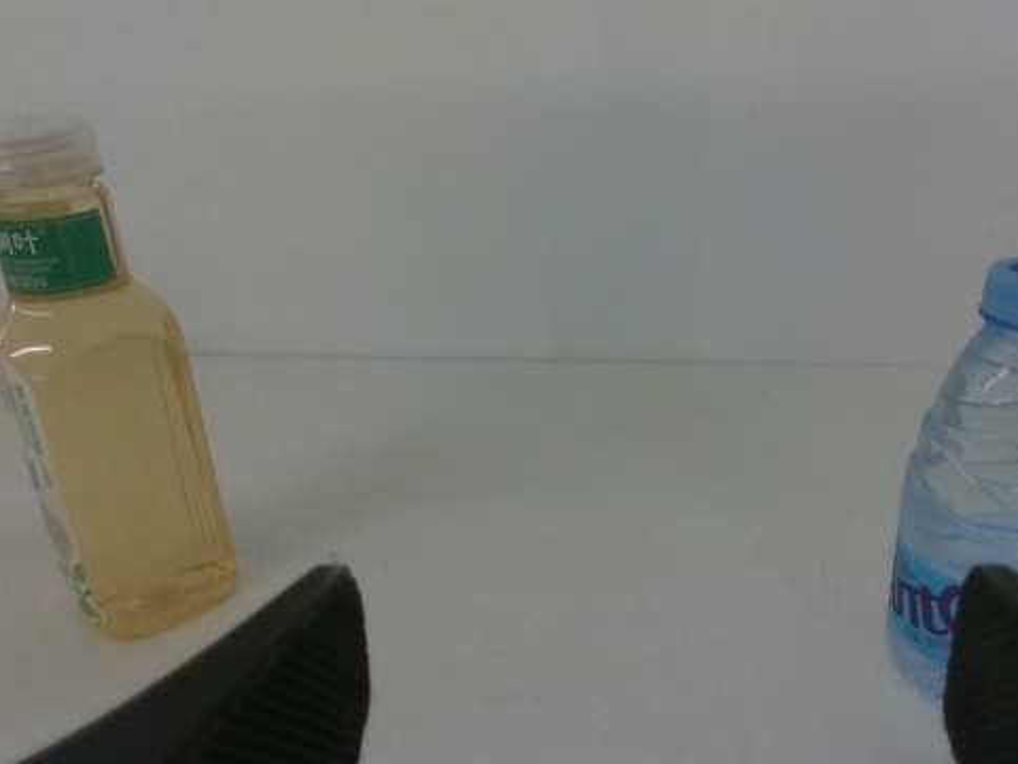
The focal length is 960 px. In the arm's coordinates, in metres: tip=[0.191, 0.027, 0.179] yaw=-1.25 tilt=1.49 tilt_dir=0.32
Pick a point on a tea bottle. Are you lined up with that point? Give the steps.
Tea bottle: at (90, 404)
Going straight down, the gripper lands: below the image
Gap right in the image ≈ -0.194 m
Gap up in the image ≈ 0.221 m
Image right, in the arm's axes = (cos(yaw), sin(yaw)) = (cos(-1.25), sin(-1.25)) = (0.315, -0.949)
Image up, in the arm's axes = (-sin(yaw), cos(yaw)) = (0.949, 0.315)
Move = gap right * image right + gap up * image up = -0.194 * (0.315, -0.949) + 0.221 * (0.949, 0.315) = (0.149, 0.254) m
Goal = tip + move = (0.191, 0.027) + (0.149, 0.254) = (0.340, 0.281) m
Length of the move = sqrt(0.149^2 + 0.254^2) = 0.294 m
Lined up (within 0.02 m)? 0.294 >= 0.02, so no
